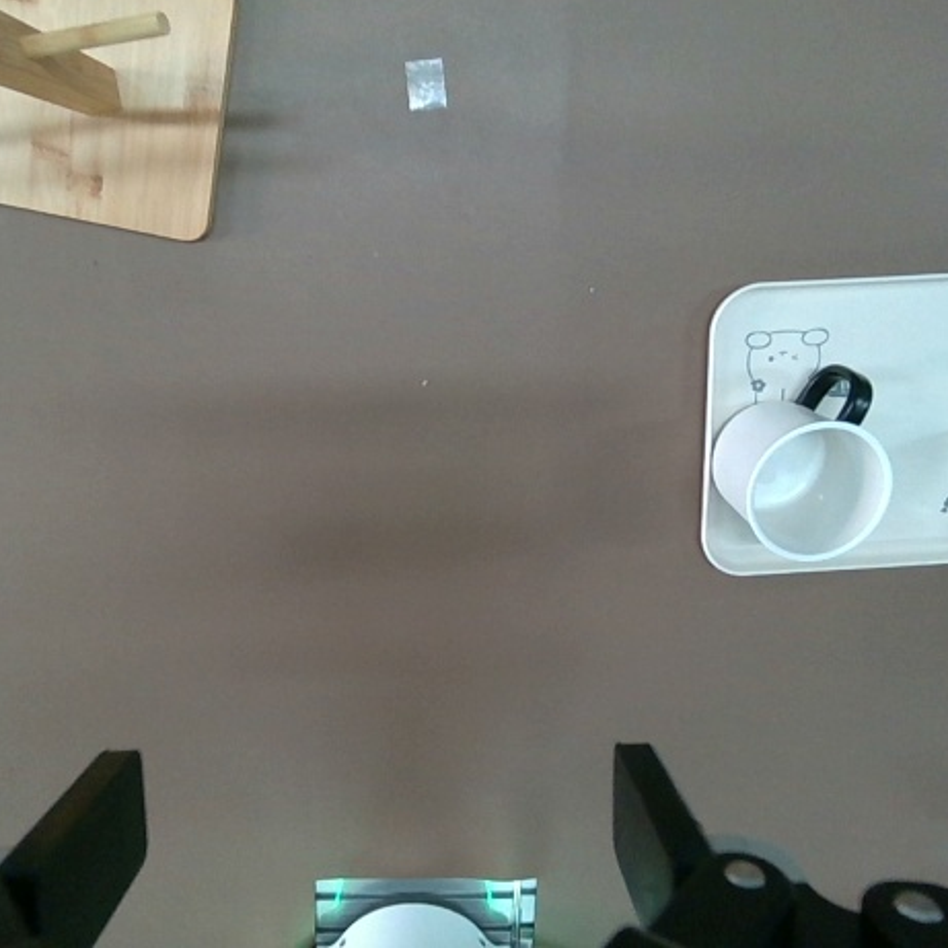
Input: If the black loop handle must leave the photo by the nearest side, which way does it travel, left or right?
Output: right
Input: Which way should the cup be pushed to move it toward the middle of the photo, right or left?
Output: left
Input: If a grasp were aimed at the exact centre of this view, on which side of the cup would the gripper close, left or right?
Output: left
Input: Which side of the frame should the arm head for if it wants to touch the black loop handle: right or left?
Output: right
